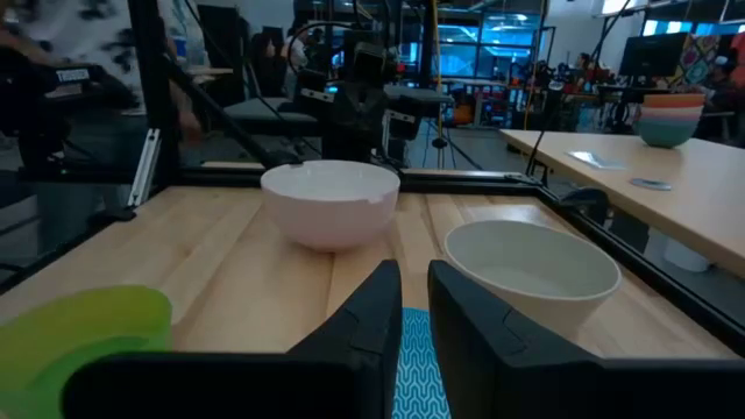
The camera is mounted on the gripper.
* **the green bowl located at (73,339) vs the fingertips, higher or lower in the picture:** lower
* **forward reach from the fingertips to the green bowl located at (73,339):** 16.2 centimetres
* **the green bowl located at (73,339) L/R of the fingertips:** left
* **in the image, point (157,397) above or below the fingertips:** below
